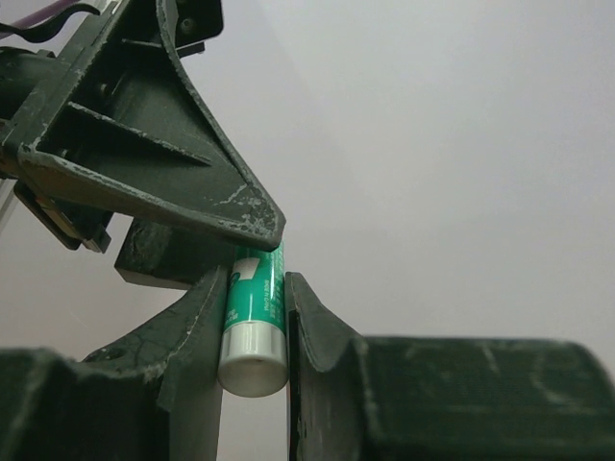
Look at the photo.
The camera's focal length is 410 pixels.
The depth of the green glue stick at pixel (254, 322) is 11.6 cm.
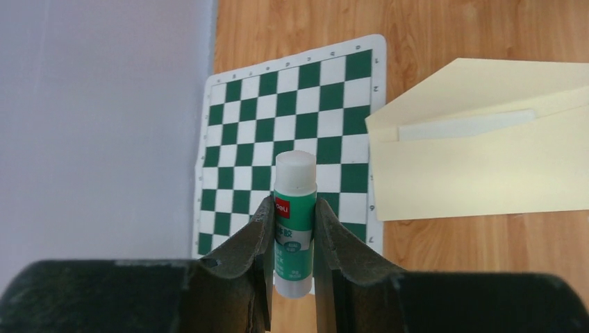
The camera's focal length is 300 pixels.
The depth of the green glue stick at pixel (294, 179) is 12.5 cm.
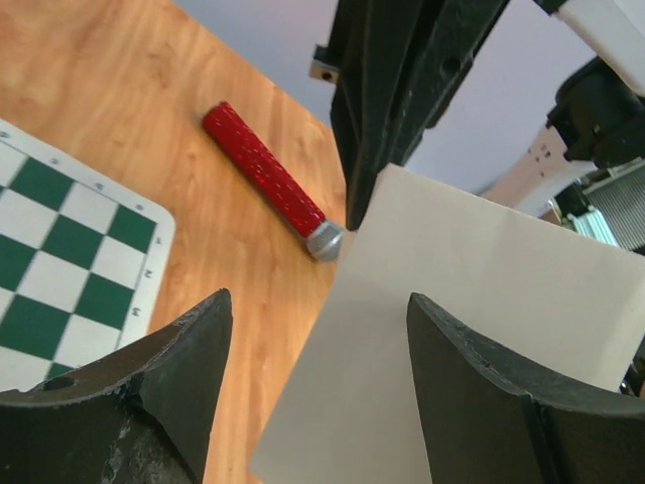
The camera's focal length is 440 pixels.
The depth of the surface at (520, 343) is 13.8 cm.
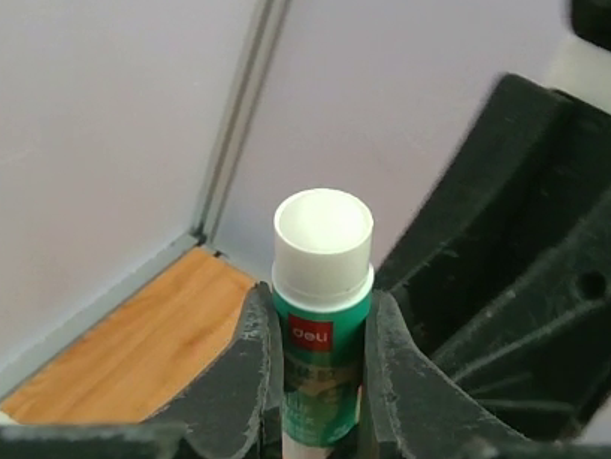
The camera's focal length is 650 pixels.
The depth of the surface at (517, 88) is 18.4 cm.
